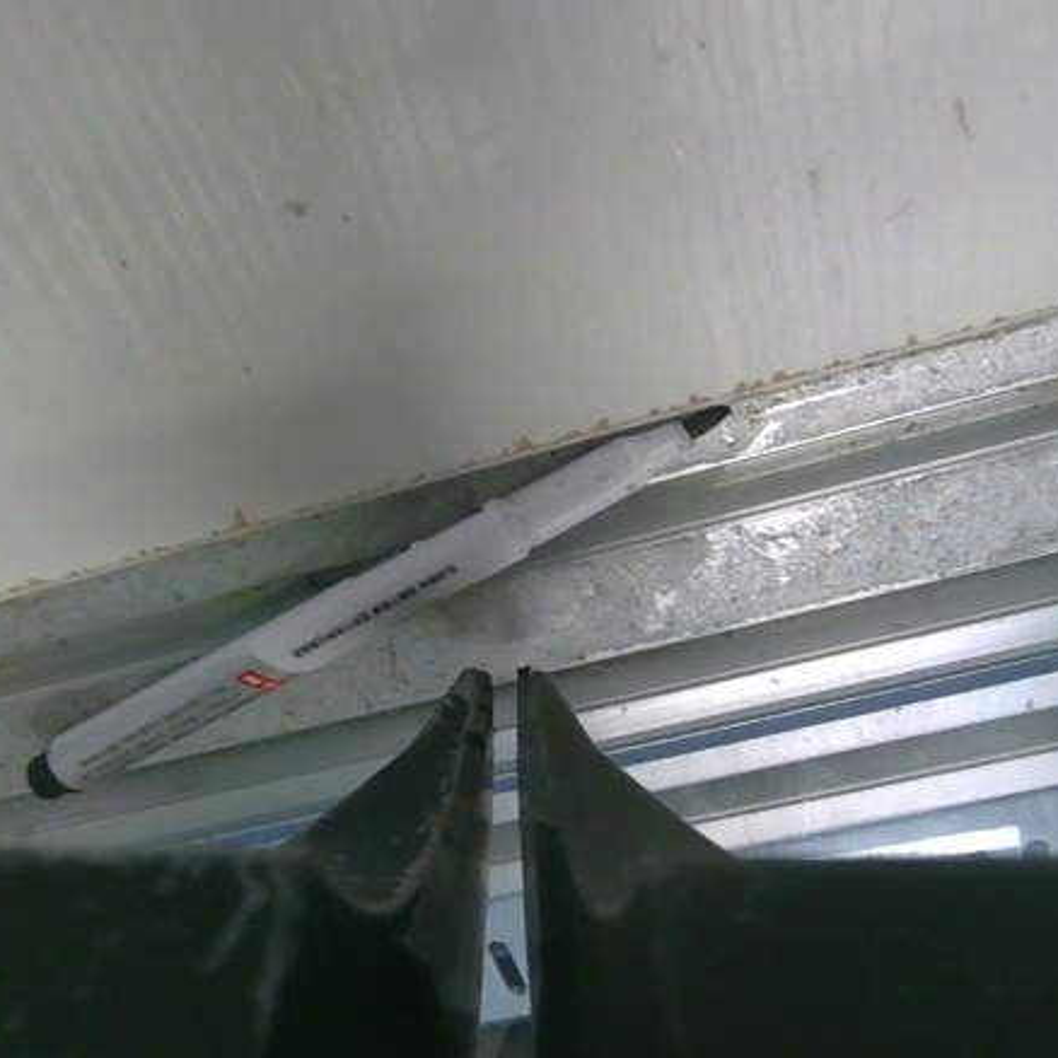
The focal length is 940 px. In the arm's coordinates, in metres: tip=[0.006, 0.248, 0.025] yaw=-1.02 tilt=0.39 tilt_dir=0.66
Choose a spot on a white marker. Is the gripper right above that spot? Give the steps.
White marker: pixel (363, 605)
Spot straight below the gripper: (510, 656)
Gap right in the image: about -0.022 m
Gap up in the image: about 0.014 m
Image right, in the arm's axes = (cos(yaw), sin(yaw)) = (cos(-1.02), sin(-1.02)) = (0.523, -0.852)
Image up, in the arm's axes = (-sin(yaw), cos(yaw)) = (0.852, 0.523)
Move = gap right * image right + gap up * image up = -0.022 * (0.523, -0.852) + 0.014 * (0.852, 0.523) = (0.000, 0.026) m
Goal = tip + move = (0.006, 0.248) + (0.000, 0.026) = (0.006, 0.274) m
Distance to move = sqrt(0.000^2 + 0.026^2) = 0.026 m
Lined up (within 0.02 m)? 0.026 >= 0.02, so no
